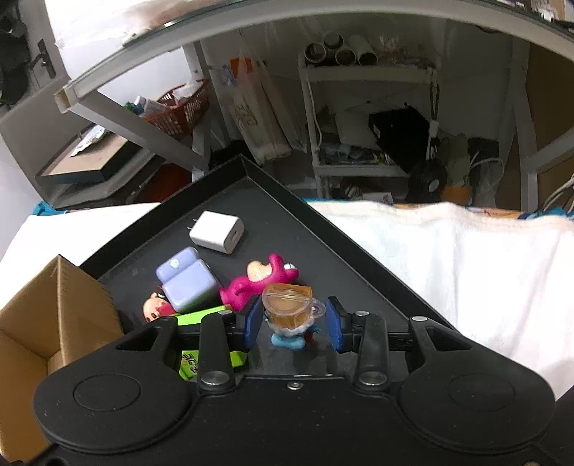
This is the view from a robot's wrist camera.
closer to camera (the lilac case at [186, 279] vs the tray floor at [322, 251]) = the lilac case
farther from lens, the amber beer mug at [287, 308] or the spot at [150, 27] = the spot at [150, 27]
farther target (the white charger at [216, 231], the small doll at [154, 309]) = the white charger
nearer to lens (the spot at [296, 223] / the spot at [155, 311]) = the spot at [155, 311]
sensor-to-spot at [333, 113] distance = 0.69 metres
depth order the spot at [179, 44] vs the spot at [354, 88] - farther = the spot at [354, 88]
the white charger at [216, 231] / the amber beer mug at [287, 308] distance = 0.15 metres
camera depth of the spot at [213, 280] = 0.21 metres
